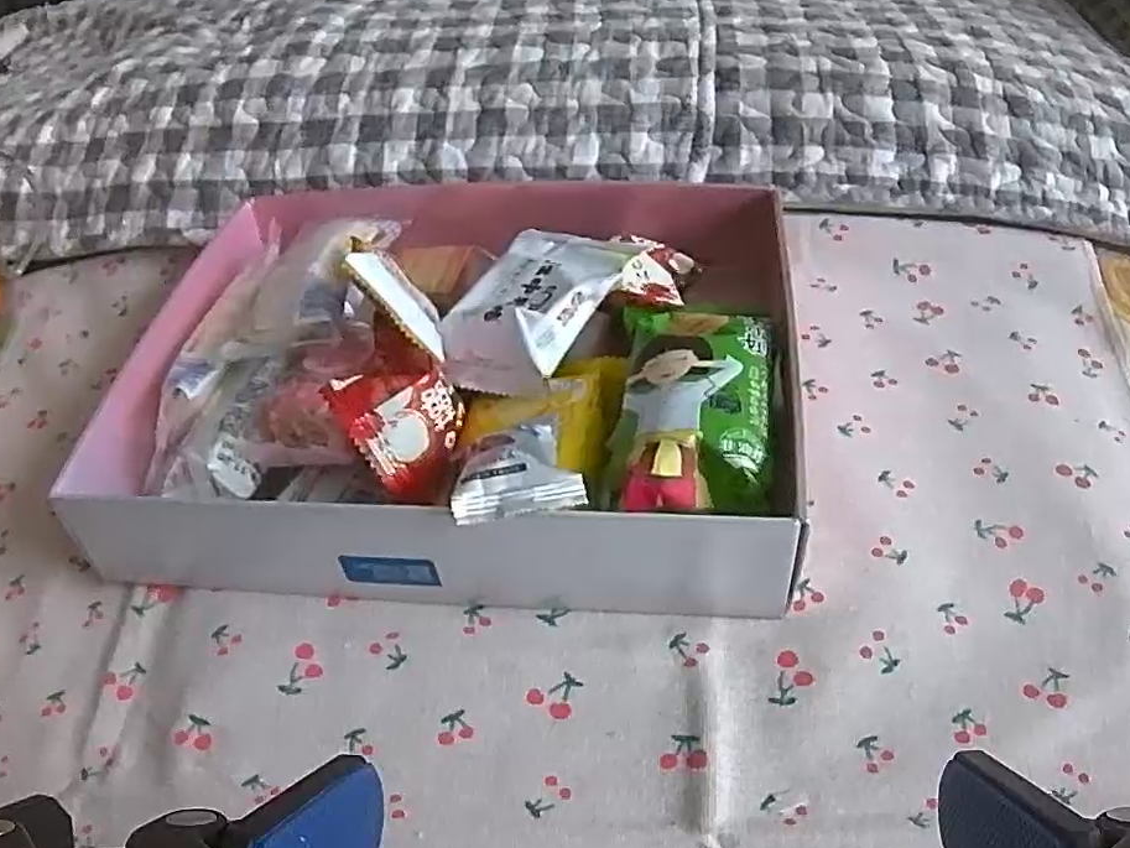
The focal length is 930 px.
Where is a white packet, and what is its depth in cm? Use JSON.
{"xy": [506, 336], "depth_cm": 31.7}
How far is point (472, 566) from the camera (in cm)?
27.3
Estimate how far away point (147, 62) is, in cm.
45.3
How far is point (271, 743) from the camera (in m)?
0.256
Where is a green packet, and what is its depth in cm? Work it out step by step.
Position in the image: (692, 442)
Edge pixels: (622, 408), (770, 412)
Apparent size = sqrt((770 - 622)^2 + (412 - 408)^2) = 148 px
Actual size ≈ 4.7 cm
Depth = focal length * actual size / apparent size = 930 * 4.7 / 148 = 29.5 cm
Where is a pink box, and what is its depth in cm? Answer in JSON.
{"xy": [712, 565], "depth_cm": 26.8}
